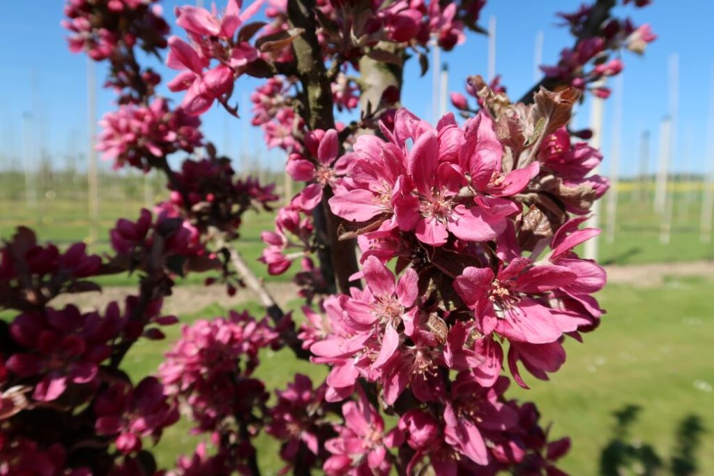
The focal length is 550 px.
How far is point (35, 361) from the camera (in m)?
0.289
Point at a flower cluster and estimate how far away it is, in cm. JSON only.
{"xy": [452, 285], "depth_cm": 24.5}
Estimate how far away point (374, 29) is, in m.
0.321
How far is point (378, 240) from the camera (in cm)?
24.0
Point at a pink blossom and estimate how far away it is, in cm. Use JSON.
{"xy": [514, 299], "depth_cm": 23.9}
